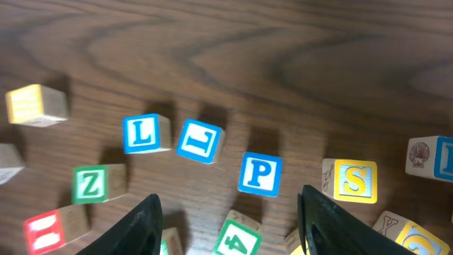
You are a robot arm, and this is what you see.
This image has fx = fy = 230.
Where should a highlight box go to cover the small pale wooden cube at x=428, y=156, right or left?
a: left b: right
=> b
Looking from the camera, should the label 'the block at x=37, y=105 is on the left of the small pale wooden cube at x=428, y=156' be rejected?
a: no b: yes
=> a
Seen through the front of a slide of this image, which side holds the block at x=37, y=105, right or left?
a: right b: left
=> b
